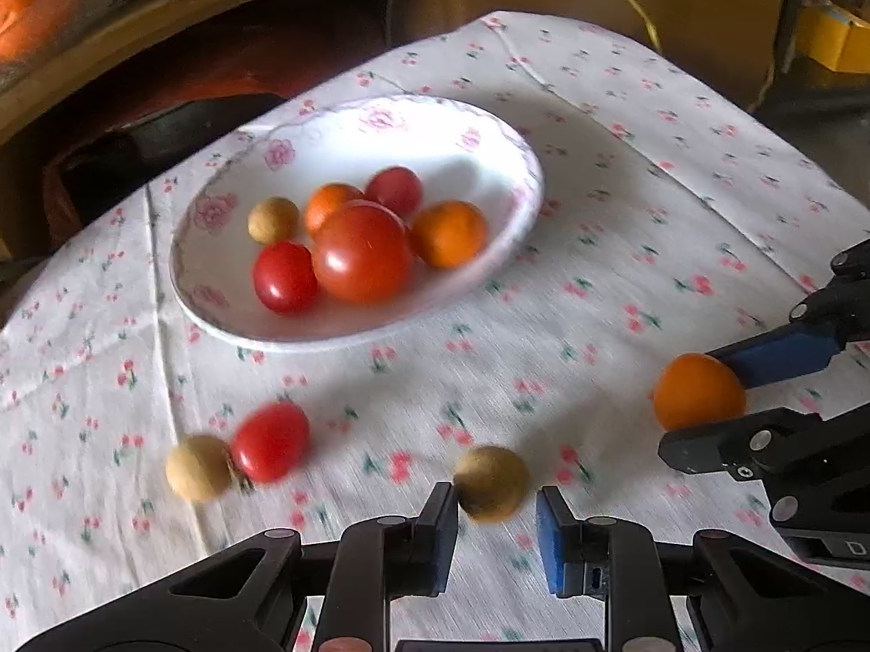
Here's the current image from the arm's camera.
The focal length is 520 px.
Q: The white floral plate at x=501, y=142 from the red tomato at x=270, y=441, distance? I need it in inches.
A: ~7.1 in
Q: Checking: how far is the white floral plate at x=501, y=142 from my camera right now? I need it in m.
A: Looks like 0.244 m.
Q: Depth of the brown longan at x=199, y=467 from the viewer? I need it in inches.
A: 6.4 in or so.
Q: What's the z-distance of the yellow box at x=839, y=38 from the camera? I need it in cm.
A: Close to 66.4 cm.
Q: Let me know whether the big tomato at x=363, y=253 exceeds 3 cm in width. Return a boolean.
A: true
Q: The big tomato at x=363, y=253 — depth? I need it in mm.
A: The big tomato at x=363, y=253 sits about 189 mm away.
